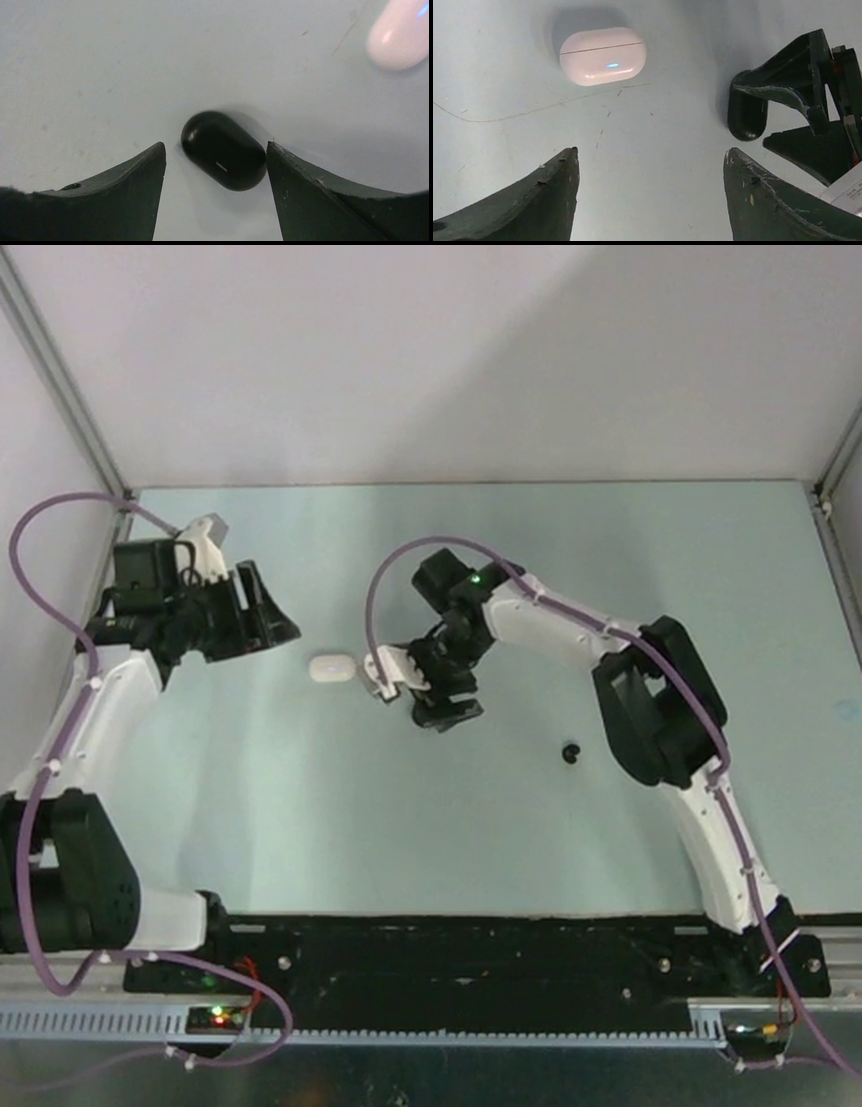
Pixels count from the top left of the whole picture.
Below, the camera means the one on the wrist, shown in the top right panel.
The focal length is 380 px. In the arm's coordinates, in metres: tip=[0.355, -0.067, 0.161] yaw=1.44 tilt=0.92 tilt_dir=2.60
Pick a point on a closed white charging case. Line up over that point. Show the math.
Closed white charging case: pixel (601, 55)
Going straight down, the gripper lands at: (558, 125)
Gap right in the image: about 0.027 m
Gap up in the image: about 0.050 m
Image right, in the arm's axes = (cos(yaw), sin(yaw)) = (cos(1.44), sin(1.44)) = (0.130, 0.991)
Image up, in the arm's axes = (-sin(yaw), cos(yaw)) = (-0.991, 0.130)
Move = gap right * image right + gap up * image up = 0.027 * (0.130, 0.991) + 0.050 * (-0.991, 0.130) = (-0.046, 0.033) m
New position = tip + move = (0.355, -0.067) + (-0.046, 0.033) = (0.309, -0.034) m
Length of the move = sqrt((-0.046)^2 + 0.033^2) = 0.057 m
Lined up before moving (within 0.02 m)? 0.057 >= 0.02, so no
